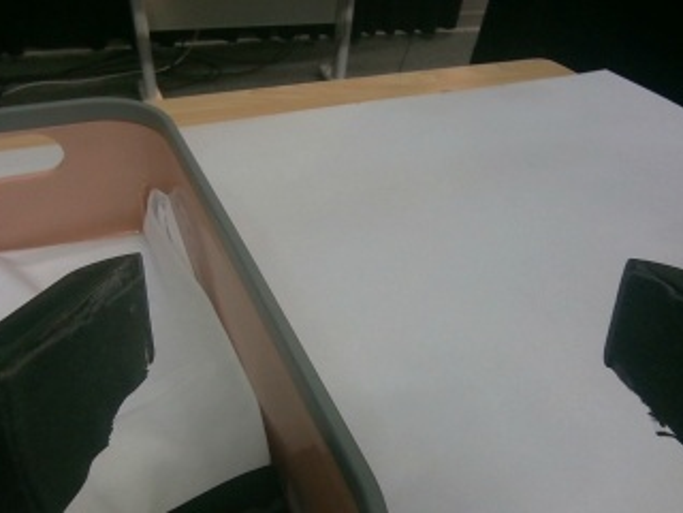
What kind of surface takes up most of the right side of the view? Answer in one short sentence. It is a tabletop with a plain white covering over it.
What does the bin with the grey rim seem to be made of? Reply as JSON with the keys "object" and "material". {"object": "bin with grey rim", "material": "plastic"}
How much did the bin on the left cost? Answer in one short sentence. I can't tell the bin's price from this photo.
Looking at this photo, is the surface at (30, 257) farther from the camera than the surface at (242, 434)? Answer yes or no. Yes
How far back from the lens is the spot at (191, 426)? 183 mm
